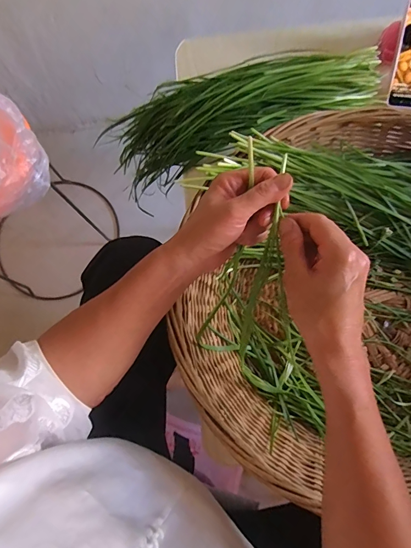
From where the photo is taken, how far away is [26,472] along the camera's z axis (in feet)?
0.885

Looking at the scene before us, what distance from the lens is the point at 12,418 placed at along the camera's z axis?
292mm

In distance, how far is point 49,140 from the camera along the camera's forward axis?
101.3cm

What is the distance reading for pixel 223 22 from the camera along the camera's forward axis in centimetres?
88.1

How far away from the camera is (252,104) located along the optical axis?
0.535 m

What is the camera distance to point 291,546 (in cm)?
46.5

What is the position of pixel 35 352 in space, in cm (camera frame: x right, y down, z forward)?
(-17.0, 7.8, 36.1)

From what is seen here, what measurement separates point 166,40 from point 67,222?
536 mm

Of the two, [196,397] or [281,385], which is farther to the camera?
[281,385]

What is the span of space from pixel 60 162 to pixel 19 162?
577 millimetres

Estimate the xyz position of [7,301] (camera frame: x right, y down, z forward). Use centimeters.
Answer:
(-50.8, 7.1, 92.9)

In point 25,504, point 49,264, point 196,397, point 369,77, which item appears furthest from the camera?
point 49,264

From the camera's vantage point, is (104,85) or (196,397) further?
(104,85)

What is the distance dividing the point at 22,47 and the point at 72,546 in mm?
927

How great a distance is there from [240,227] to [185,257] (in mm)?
61

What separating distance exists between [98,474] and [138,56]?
0.936 metres

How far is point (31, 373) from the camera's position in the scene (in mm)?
339

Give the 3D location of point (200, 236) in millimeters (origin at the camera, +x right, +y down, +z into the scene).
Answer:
(-5, -37, 352)

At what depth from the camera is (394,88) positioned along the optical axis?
56.4cm

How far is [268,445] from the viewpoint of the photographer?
41.4cm

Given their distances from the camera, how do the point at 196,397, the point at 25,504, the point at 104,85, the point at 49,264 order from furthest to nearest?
the point at 49,264
the point at 104,85
the point at 196,397
the point at 25,504

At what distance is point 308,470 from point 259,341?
0.157m

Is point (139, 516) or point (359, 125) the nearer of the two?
point (139, 516)
